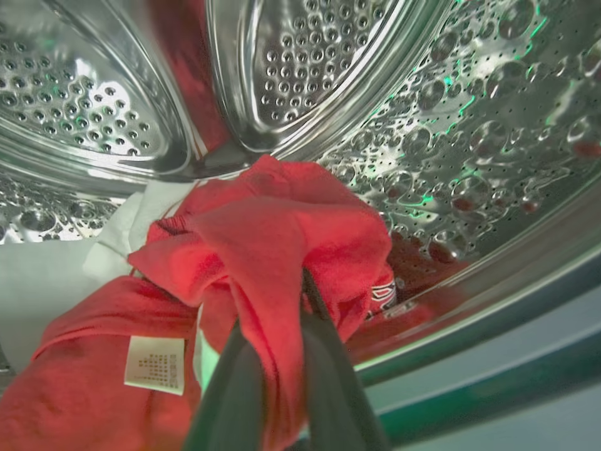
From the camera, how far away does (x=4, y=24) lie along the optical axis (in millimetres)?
186

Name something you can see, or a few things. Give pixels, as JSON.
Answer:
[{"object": "red clothes", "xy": [267, 232]}, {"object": "steel drum", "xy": [66, 113]}, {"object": "small white label", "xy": [153, 366]}]

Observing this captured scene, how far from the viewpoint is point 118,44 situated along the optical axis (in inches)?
8.71

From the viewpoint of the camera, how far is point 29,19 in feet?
0.62

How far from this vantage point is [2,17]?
183 millimetres

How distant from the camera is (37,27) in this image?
195 mm

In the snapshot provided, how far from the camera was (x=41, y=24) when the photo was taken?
195mm
